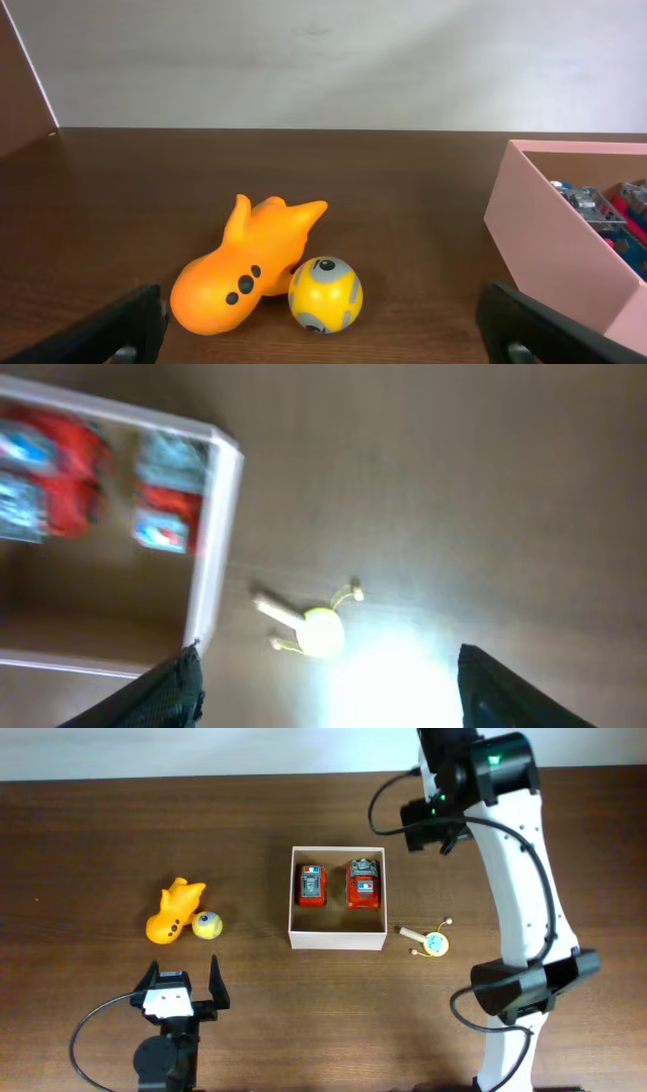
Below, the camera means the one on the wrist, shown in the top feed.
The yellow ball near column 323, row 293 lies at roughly 0.235 m from the camera.
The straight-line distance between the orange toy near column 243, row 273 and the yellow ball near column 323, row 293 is 0.064 m.
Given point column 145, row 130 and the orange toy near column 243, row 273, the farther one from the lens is point column 145, row 130.
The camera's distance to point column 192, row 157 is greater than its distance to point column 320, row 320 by 0.287 m.
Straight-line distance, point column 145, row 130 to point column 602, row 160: 0.689 m.
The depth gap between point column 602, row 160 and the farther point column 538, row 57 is 0.225 m.
